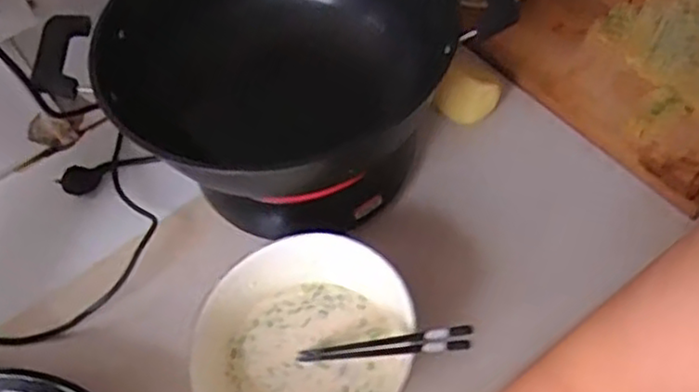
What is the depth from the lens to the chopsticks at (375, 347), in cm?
61.0
